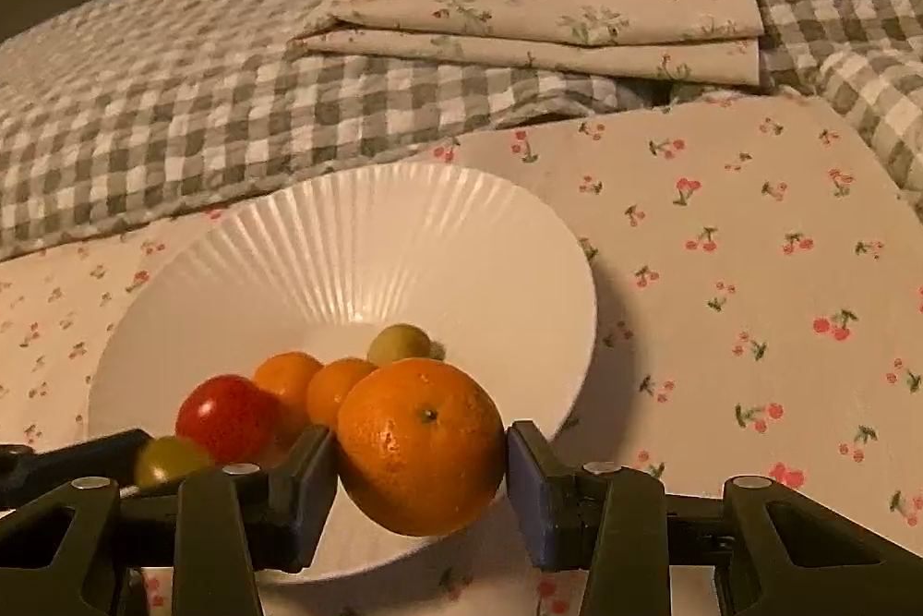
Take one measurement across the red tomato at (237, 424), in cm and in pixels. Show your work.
Real size ≈ 3.3 cm
Edges: (192, 392), (266, 445)
Apparent size = √((266 - 192)² + (445 - 392)²) = 91 px
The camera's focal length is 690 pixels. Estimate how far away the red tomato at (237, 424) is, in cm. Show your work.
Distance = focal length · real size / apparent size = 690 · 3.3 / 91 = 25.0 cm
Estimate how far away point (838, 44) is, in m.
0.35
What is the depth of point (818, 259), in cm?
25.0
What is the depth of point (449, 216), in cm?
31.1
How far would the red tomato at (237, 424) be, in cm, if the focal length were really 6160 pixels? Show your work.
Distance = focal length · real size / apparent size = 6160 · 3.3 / 91 = 223.4 cm
